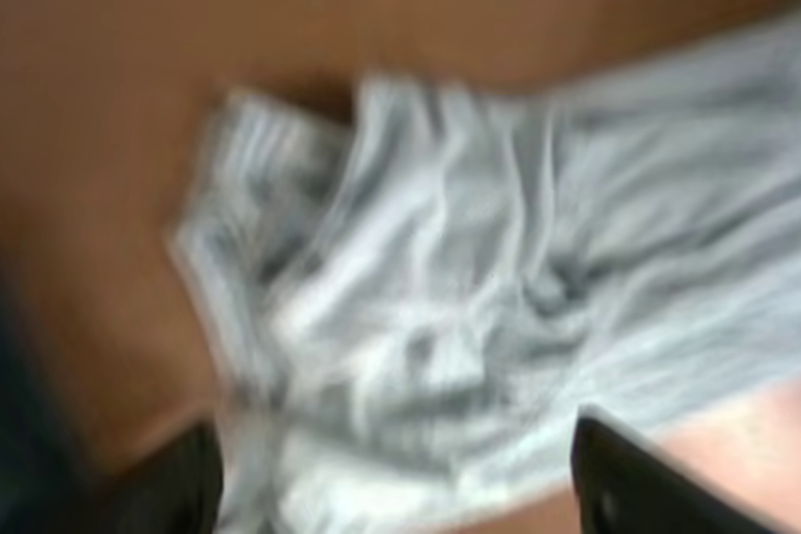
How far should I advance the hand so its fingertips are level with the cloth seen at (485, 261)?
Something like 6.3 inches.
how far left or right do the fingers have to go to be in line with the cloth seen at (485, 261)
1.8 inches right, more or less.
